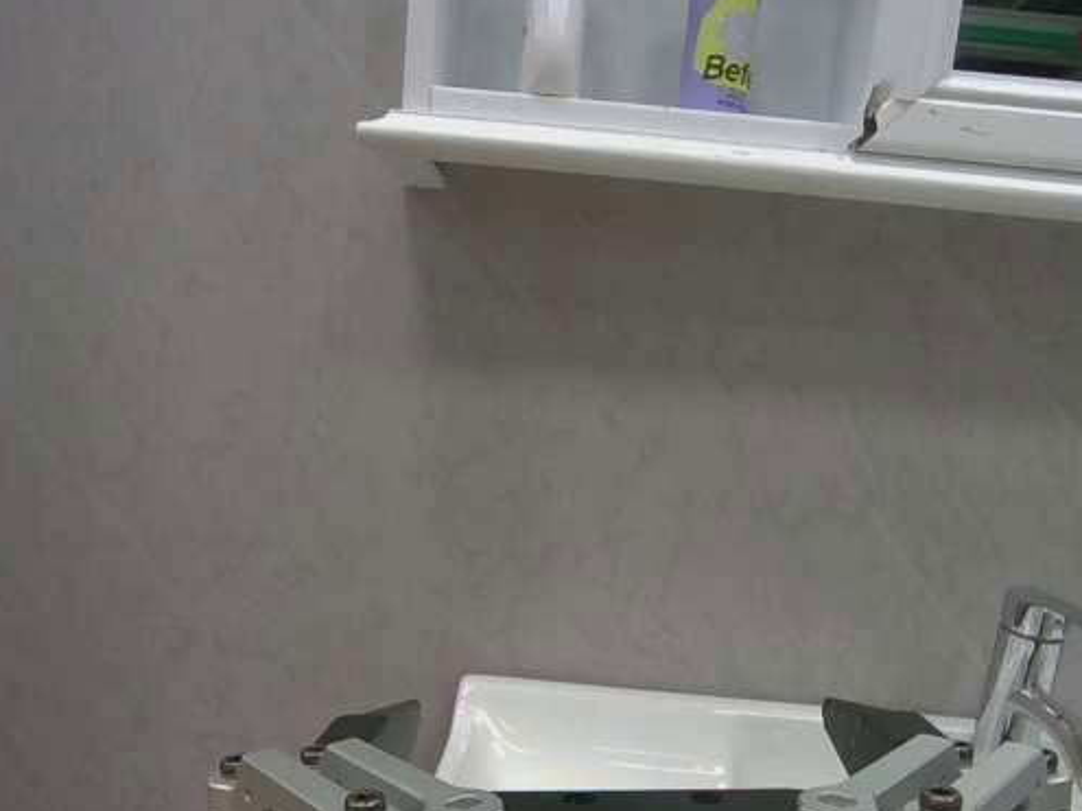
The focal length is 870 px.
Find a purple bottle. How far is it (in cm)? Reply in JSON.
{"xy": [718, 60], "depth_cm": 52.4}
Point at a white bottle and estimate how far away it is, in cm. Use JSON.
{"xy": [554, 57], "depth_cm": 51.3}
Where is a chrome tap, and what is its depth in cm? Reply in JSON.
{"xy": [1024, 713], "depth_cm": 57.3}
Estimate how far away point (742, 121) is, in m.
0.516
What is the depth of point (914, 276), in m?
0.622
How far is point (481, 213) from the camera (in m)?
0.621
